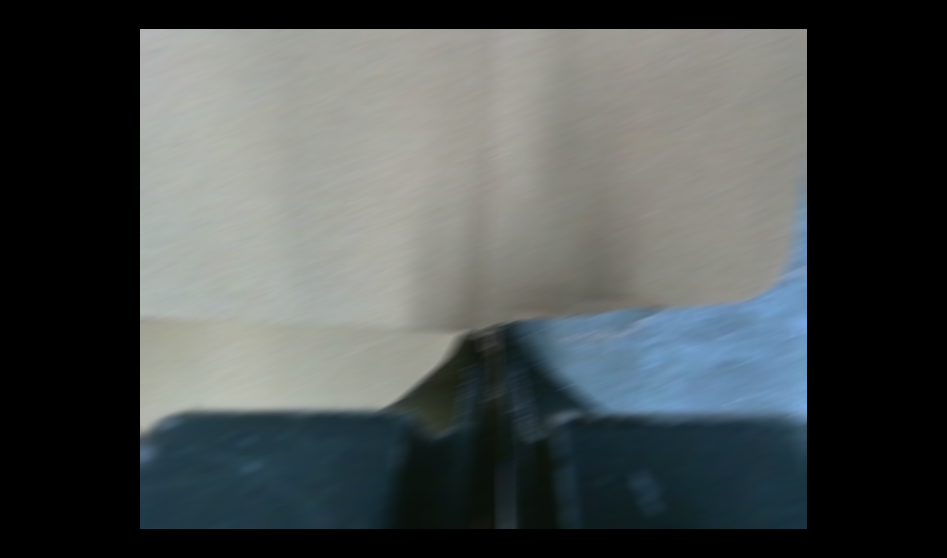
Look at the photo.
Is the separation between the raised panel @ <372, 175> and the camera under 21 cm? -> yes
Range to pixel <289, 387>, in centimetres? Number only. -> 16.4
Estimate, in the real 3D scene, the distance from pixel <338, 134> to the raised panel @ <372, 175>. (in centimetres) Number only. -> 1.7
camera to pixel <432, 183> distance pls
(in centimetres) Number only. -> 15.0
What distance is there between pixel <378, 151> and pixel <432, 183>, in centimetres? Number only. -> 2.1
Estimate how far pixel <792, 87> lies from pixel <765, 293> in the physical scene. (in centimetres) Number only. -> 7.1
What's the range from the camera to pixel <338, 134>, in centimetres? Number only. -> 15.0
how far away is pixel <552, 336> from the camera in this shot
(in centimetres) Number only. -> 16.1
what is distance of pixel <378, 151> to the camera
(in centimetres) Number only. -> 15.0
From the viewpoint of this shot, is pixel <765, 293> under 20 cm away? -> yes
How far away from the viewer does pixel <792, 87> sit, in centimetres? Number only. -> 14.6
